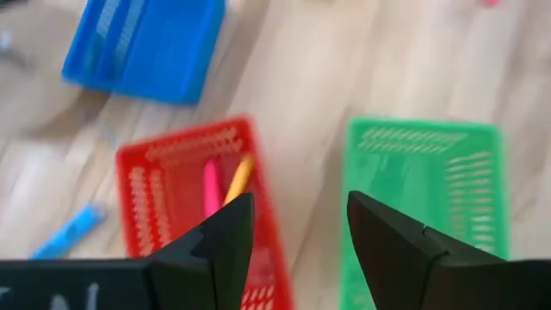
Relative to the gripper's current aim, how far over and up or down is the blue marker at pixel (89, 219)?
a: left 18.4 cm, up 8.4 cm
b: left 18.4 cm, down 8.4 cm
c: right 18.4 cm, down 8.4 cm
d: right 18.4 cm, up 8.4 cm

b

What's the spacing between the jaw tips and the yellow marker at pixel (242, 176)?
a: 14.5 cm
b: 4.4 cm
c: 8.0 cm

a

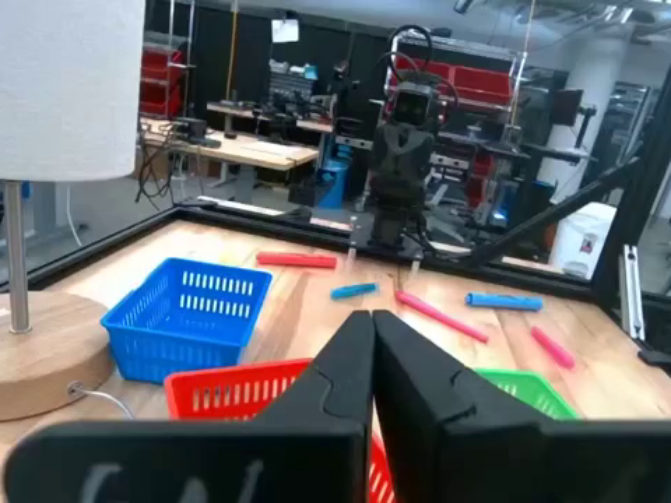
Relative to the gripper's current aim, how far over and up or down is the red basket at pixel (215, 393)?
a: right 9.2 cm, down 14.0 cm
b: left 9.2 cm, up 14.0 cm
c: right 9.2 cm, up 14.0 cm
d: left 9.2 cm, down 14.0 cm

d

